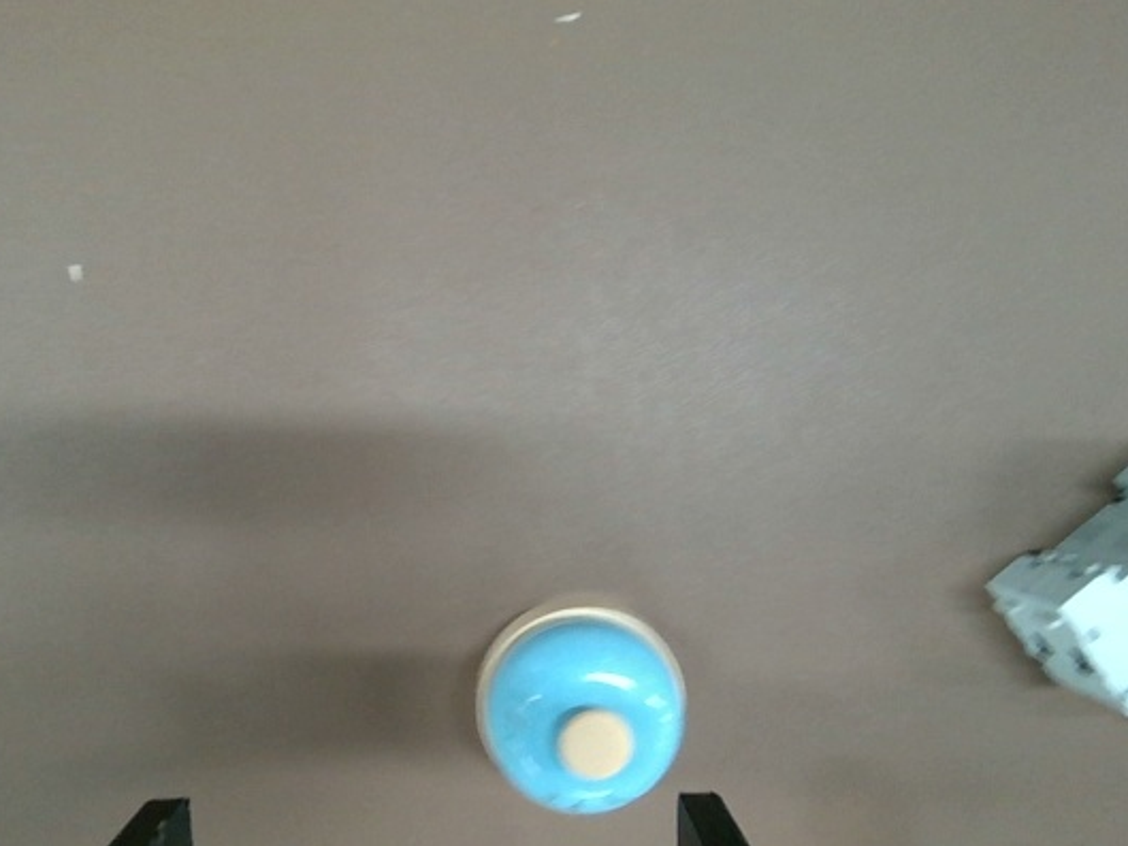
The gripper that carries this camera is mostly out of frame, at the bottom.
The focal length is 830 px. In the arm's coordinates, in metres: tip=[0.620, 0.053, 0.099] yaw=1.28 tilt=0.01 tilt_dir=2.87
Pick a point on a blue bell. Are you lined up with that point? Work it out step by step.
Blue bell: at (581, 710)
Where the gripper would land: (452, 662)
Error right in the image ≈ 0.036 m
Error up in the image ≈ -0.003 m
Image right, in the arm's axes = (cos(yaw), sin(yaw)) = (cos(1.28), sin(1.28)) = (0.287, 0.958)
Image up, in the arm's axes = (-sin(yaw), cos(yaw)) = (-0.958, 0.287)
Move = error right * image right + error up * image up = 0.036 * (0.287, 0.958) + (-0.003) * (-0.958, 0.287) = (0.013, 0.034) m
Target = tip + move = (0.620, 0.053) + (0.013, 0.034) = (0.633, 0.087) m
Distance to move = sqrt(0.013^2 + 0.034^2) = 0.036 m
Lined up (within 0.02 m)? 0.036 >= 0.02, so no
